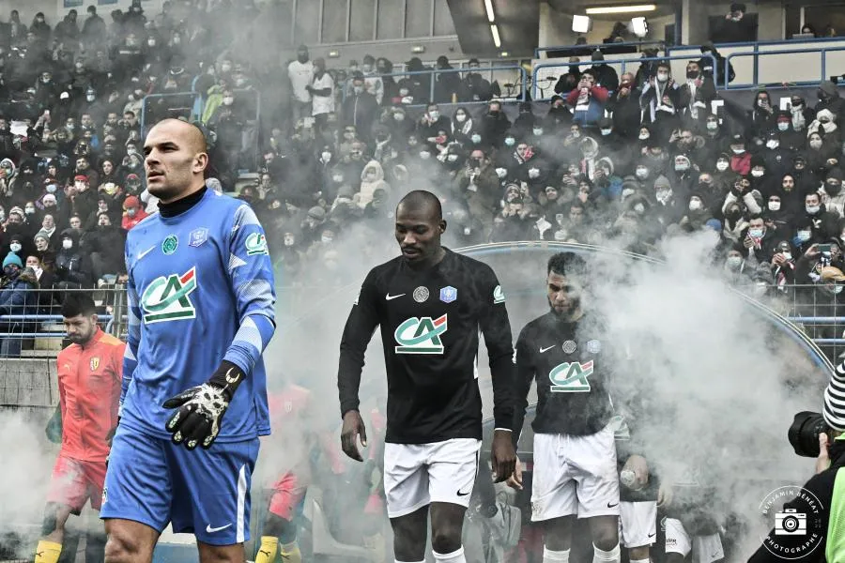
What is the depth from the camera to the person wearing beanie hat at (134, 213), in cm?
1204.7
